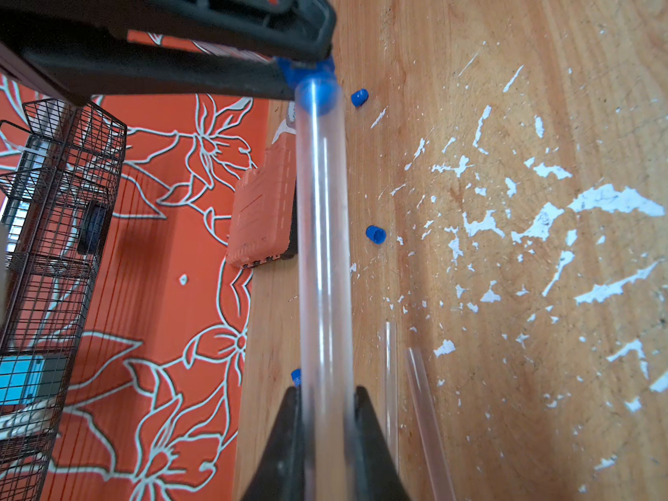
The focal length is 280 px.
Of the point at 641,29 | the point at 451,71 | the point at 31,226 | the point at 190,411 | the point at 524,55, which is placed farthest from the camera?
the point at 190,411

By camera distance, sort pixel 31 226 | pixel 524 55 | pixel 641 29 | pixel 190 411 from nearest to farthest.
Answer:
1. pixel 641 29
2. pixel 524 55
3. pixel 31 226
4. pixel 190 411

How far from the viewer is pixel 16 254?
0.424 m

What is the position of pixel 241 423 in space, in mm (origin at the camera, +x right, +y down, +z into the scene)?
(-174, 305, 540)

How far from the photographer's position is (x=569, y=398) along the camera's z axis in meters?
0.158

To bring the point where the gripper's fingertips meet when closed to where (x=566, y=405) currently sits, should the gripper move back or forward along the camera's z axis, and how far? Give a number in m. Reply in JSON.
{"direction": "forward", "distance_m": 0.062}

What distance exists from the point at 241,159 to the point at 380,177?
506 mm

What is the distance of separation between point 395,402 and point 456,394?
6.2 centimetres

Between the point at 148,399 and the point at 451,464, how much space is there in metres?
0.531

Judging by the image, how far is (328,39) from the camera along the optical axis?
78 millimetres

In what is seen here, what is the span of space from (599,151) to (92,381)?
0.689m

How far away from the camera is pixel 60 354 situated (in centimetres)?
36.9

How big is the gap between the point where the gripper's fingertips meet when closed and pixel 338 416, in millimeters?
25

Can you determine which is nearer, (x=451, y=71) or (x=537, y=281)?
(x=537, y=281)

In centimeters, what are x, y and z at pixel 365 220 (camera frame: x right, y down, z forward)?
(3.7, -3.3, 32.8)

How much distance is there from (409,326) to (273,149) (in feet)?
1.202

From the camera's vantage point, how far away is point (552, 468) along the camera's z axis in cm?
15.9

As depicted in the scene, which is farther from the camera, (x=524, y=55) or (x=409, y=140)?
(x=409, y=140)

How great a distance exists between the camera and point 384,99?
335mm

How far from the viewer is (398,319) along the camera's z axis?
10.50 inches

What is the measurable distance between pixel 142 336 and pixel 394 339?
1.617 feet

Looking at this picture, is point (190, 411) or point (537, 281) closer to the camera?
point (537, 281)

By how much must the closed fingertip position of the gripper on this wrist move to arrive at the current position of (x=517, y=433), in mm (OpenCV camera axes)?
(112, 57, 78)

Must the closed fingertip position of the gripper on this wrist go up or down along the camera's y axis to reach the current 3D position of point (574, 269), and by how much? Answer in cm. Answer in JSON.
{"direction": "up", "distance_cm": 3.7}

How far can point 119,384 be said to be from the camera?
495 mm

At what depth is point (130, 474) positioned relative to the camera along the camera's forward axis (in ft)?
1.586

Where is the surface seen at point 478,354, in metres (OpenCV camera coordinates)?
(0.103, 0.069, 0.202)
